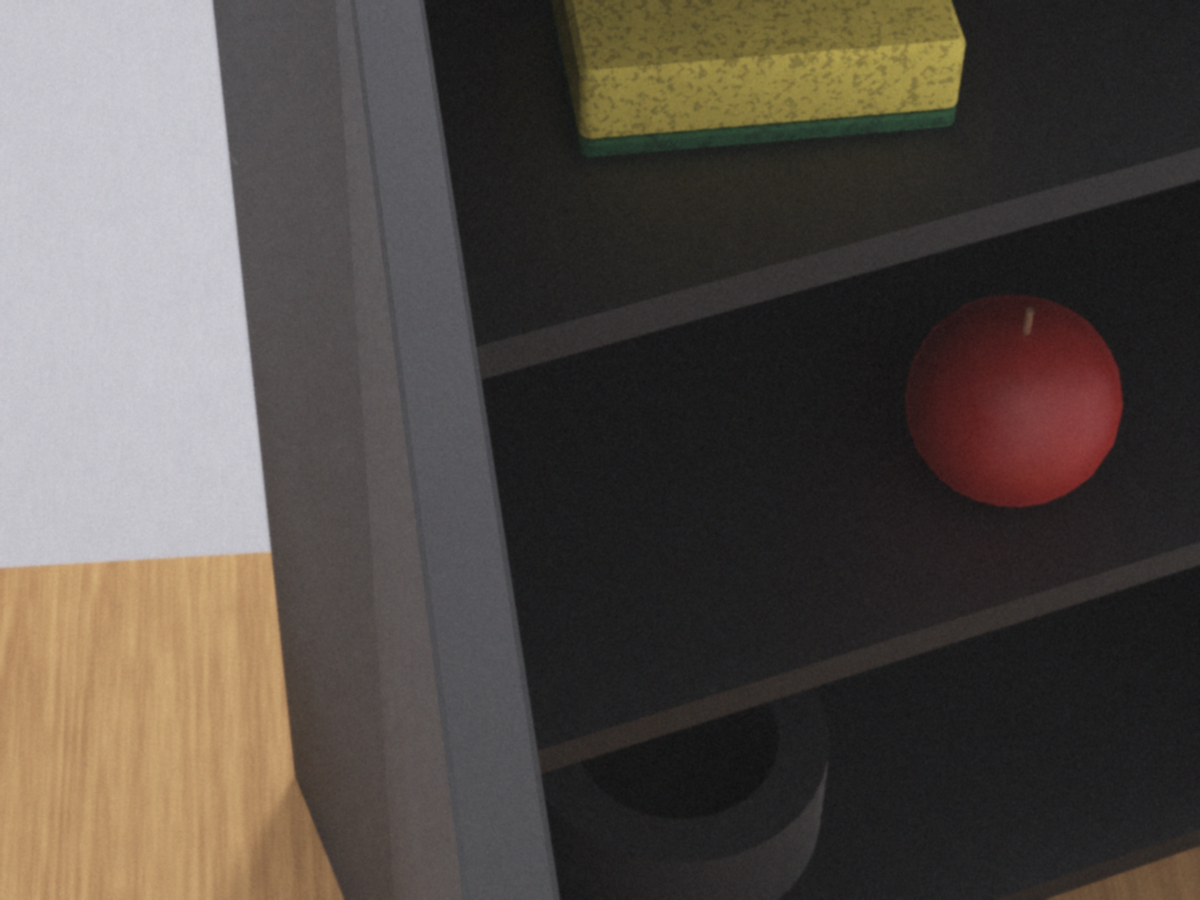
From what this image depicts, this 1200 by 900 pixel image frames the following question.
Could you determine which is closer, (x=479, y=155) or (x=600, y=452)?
(x=479, y=155)

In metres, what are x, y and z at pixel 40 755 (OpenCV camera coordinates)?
(-0.220, 0.120, 1.141)

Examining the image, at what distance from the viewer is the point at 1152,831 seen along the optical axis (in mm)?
1111

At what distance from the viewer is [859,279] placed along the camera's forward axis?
103.9 cm

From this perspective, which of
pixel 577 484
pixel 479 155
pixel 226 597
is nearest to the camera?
pixel 479 155

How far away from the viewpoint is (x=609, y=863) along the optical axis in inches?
41.41

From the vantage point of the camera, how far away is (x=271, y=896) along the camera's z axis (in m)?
1.100

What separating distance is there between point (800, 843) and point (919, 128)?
35.3 cm

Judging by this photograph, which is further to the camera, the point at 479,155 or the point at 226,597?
the point at 226,597

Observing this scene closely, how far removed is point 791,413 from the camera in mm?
996

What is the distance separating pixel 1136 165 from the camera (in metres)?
0.805

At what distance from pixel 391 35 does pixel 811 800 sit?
1.852ft

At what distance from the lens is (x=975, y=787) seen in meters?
1.123

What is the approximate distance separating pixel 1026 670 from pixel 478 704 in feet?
2.436

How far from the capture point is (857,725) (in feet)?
3.745

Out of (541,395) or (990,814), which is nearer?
(541,395)

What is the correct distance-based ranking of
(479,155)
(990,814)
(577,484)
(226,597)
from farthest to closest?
1. (226,597)
2. (990,814)
3. (577,484)
4. (479,155)

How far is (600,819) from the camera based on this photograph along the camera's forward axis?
105.3 centimetres

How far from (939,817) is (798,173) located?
38.9cm

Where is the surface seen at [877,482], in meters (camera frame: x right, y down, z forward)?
(0.093, 0.011, 0.976)

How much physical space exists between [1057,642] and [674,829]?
8.16 inches

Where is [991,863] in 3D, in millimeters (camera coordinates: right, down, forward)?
(148, 157, 1100)

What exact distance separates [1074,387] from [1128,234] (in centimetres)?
14.9
